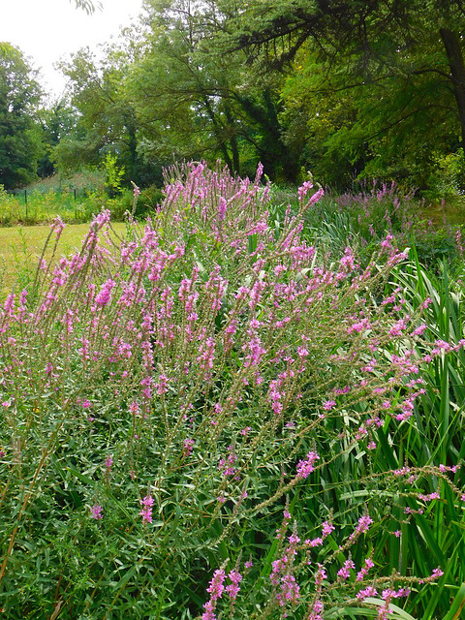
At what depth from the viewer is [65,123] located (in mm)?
56938

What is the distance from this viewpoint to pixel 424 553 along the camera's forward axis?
199cm

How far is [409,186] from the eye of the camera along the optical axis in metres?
13.6

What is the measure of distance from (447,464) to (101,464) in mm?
1915

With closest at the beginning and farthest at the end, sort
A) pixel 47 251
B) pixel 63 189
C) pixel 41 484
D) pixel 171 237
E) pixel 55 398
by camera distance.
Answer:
1. pixel 41 484
2. pixel 55 398
3. pixel 171 237
4. pixel 47 251
5. pixel 63 189

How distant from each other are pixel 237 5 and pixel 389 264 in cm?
993

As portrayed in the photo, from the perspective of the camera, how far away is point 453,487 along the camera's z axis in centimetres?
175

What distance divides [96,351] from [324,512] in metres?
1.30

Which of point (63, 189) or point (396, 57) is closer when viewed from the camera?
point (396, 57)

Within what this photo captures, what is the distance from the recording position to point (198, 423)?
2273mm

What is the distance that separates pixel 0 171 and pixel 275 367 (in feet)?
157

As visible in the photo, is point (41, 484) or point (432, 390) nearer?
point (41, 484)

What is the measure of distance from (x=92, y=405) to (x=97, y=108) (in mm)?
34512

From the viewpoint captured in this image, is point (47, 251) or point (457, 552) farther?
point (47, 251)

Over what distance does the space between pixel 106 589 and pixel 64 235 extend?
10.6 meters

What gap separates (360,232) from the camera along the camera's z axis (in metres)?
6.03

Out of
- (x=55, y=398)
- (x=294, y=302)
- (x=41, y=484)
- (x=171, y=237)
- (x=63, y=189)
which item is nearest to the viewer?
(x=41, y=484)

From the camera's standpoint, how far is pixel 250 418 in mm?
2055

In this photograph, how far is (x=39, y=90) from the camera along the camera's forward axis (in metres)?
47.3

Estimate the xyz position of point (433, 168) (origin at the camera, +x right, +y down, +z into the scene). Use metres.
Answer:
(6.14, -4.34, 13.59)

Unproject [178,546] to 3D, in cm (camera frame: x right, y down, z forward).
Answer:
(-18, 78, 146)

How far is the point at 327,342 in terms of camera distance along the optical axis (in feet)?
9.12

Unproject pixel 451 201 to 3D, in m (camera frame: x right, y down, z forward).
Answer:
(6.04, -3.00, 12.24)
